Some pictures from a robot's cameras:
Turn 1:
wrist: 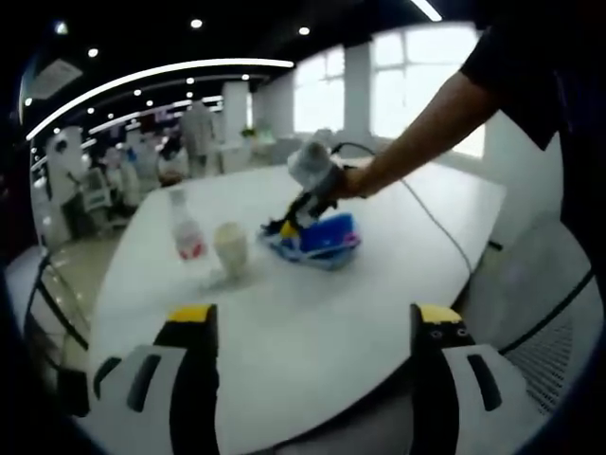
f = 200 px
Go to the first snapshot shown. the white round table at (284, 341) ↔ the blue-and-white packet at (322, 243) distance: 22 centimeters.
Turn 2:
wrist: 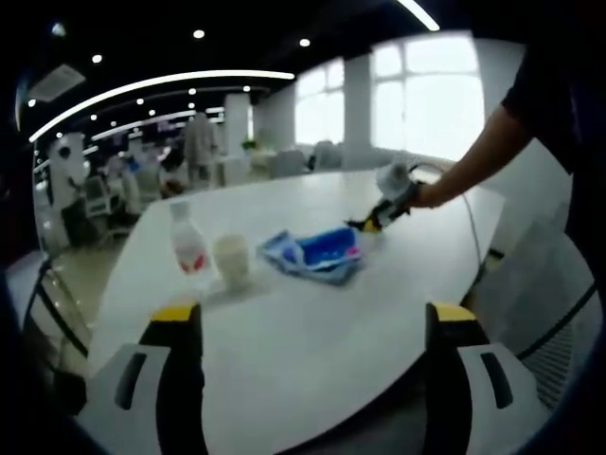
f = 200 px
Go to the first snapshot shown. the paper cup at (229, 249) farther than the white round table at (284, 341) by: 8 centimeters.
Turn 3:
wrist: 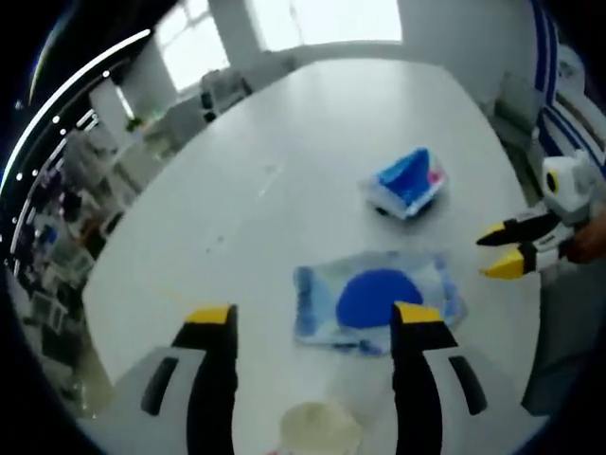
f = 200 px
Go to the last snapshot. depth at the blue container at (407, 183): 28 centimeters.
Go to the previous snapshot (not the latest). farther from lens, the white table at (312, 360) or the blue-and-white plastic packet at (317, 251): The blue-and-white plastic packet.
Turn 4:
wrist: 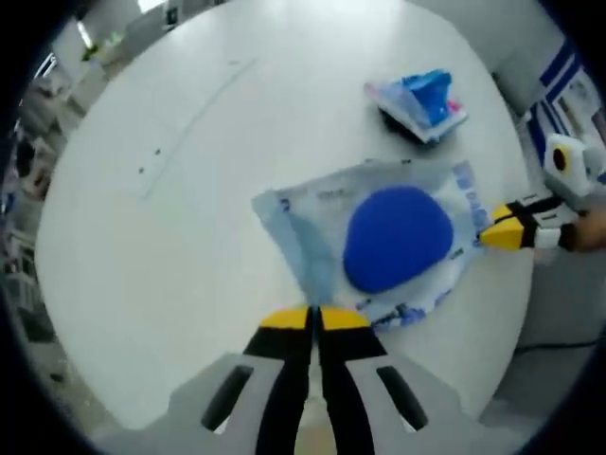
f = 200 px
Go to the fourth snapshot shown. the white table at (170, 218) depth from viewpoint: 17 centimeters.
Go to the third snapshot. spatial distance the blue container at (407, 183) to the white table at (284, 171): 26 centimeters.
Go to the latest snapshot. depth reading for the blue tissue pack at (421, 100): 17 centimeters.
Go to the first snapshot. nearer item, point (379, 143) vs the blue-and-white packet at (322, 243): The blue-and-white packet at (322, 243).
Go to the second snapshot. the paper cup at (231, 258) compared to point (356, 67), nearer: The paper cup at (231, 258).
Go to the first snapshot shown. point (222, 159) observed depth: 284 centimeters.
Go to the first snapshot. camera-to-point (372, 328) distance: 25 centimeters.
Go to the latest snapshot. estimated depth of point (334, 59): 25 centimeters.
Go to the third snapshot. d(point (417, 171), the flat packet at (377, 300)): 21 centimeters.
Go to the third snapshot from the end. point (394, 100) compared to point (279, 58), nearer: Point (394, 100).
